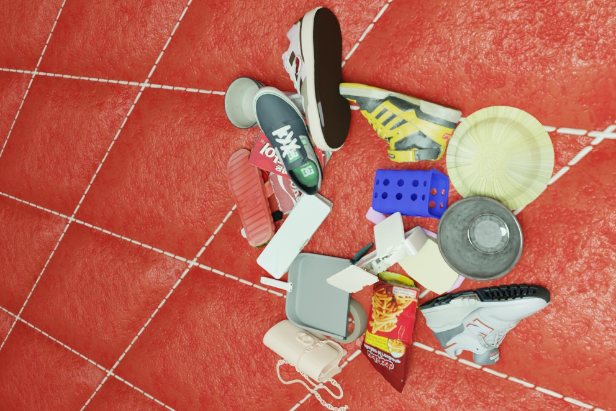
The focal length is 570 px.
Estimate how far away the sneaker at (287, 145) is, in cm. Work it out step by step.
Opposite edges: (259, 89), (319, 188)
Real size parallel to the image plane ≈ 22.9 cm
Size in the image = √((319 − 259)² + (188 − 89)²) = 116 px
Depth = focal length × real size ÷ size in the image = 570 × 22.9 ÷ 116 = 112.5 cm
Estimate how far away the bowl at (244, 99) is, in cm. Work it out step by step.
Opposite edges: (244, 76), (244, 128)
Real size parallel to the image plane ≈ 11.8 cm
Size in the image = 128 − 76 = 52 px
Depth = focal length × real size ÷ size in the image = 570 × 11.8 ÷ 52 = 129.3 cm
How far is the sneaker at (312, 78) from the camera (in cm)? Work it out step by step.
Opposite edges: (312, 8), (330, 150)
Real size parallel to the image plane ≈ 28.6 cm
Size in the image = √((330 − 312)² + (150 − 8)²) = 143 px
Depth = focal length × real size ÷ size in the image = 570 × 28.6 ÷ 143 = 114.0 cm
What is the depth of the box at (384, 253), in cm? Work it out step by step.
Opposite edges: (333, 286), (418, 226)
Real size parallel to the image plane ≈ 18.3 cm
Size in the image = √((418 − 333)² + (286 − 226)²) = 104 px
Depth = focal length × real size ÷ size in the image = 570 × 18.3 ÷ 104 = 100.3 cm
